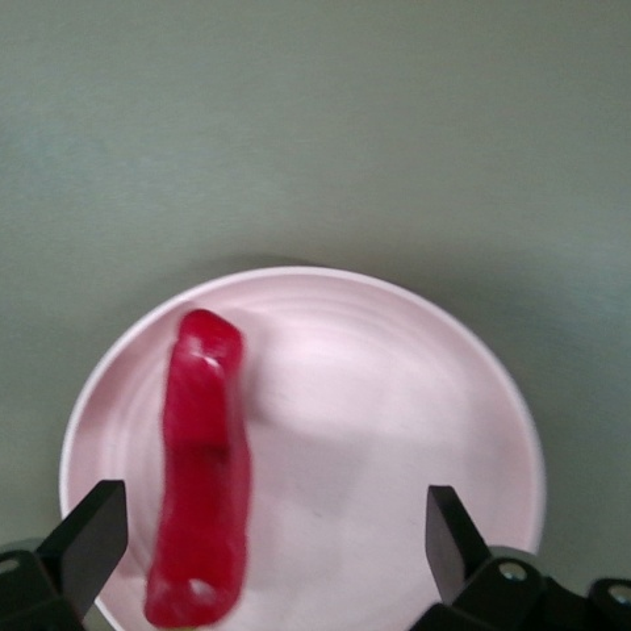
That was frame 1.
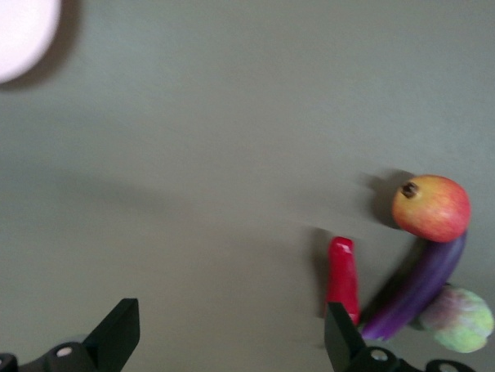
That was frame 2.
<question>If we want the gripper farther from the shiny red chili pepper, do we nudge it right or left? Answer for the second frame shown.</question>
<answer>left</answer>
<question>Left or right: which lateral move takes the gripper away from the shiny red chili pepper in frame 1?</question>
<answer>right</answer>
